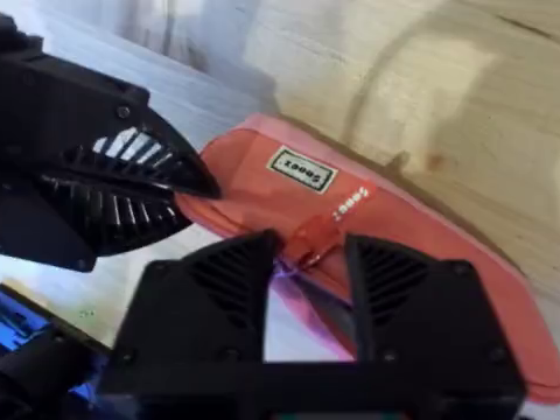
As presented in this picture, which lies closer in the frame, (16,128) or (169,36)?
(16,128)

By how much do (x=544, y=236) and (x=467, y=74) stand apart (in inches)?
4.14

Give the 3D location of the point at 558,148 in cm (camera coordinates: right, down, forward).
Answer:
(15.3, -3.4, 22.5)

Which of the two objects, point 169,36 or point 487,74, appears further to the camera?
point 169,36

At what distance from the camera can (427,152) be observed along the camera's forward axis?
25.3cm

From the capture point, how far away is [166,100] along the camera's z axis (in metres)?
0.32

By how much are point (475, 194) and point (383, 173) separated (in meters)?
0.06

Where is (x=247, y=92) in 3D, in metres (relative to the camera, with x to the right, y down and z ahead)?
(-0.021, -0.079, 0.288)

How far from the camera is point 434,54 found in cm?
23.6

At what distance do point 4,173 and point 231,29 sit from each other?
164 millimetres

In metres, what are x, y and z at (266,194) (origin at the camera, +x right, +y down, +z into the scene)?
(-0.007, -0.009, 0.233)

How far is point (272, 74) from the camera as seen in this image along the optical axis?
0.28 m

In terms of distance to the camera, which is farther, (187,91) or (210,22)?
(187,91)

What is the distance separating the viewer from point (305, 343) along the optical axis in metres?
0.33

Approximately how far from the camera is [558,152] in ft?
0.74

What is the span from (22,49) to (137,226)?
89 millimetres

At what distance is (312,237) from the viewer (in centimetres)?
21.5

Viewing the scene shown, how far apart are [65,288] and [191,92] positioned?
0.24 meters

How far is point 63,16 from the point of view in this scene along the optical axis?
1.073ft

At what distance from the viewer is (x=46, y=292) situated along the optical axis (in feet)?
1.44

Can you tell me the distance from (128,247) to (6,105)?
81 millimetres

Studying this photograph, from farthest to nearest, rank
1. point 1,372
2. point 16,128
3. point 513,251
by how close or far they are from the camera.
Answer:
point 1,372
point 513,251
point 16,128

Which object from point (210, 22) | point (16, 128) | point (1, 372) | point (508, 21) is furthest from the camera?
point (1, 372)
